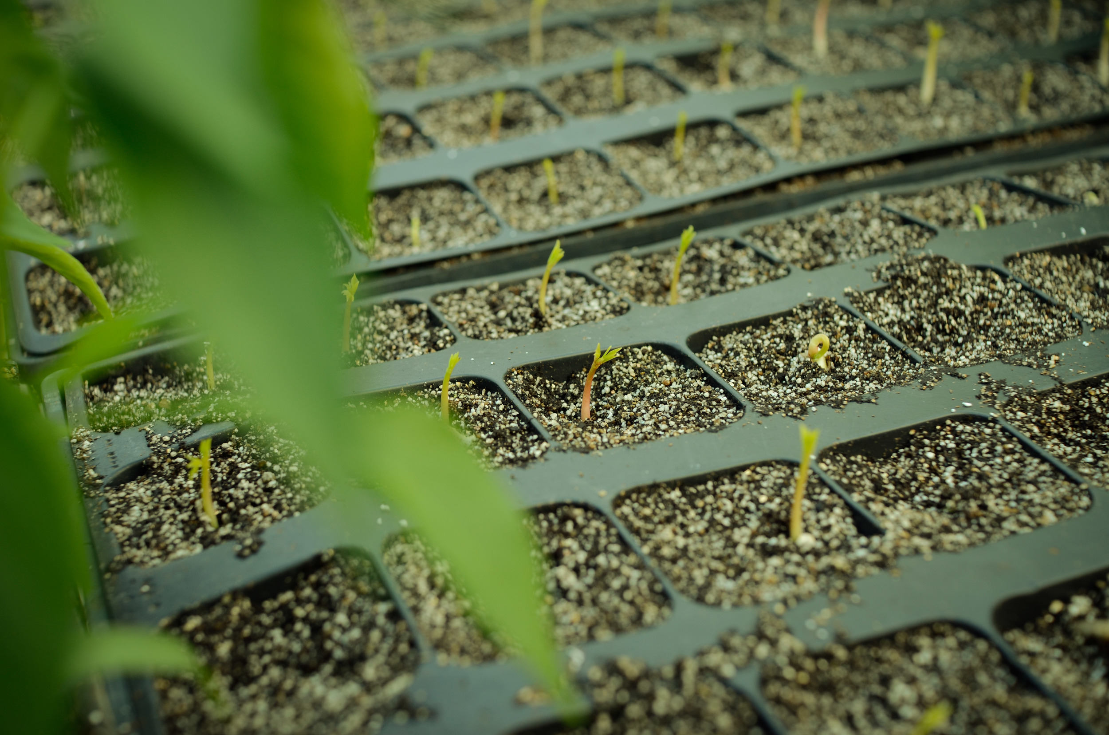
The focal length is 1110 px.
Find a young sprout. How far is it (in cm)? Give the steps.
Position in the image: (802, 480)
Endpoints: (793, 541), (810, 430)
Apparent size = √((810 - 793)² + (541 - 430)²) = 112 px
Physical size ≈ 2.4 cm
Depth = focal length × physical size / apparent size = 1110 × 2.4 / 112 = 23.8 cm
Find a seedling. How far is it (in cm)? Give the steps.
Position in the image: (205, 479)
Endpoints: (201, 442), (213, 527)
Apparent size = √((213 - 201)² + (527 - 442)²) = 86 px
Physical size ≈ 1.9 cm
Depth = focal length × physical size / apparent size = 1110 × 1.9 / 86 = 24.5 cm
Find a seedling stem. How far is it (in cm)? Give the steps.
Position in the image: (590, 377)
Endpoints: (581, 419), (609, 346)
Apparent size = √((609 - 581)² + (419 - 346)²) = 78 px
Physical size ≈ 1.9 cm
Depth = focal length × physical size / apparent size = 1110 × 1.9 / 78 = 27.0 cm
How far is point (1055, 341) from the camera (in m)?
0.296
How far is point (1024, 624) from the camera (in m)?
0.229
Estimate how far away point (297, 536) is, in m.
0.238
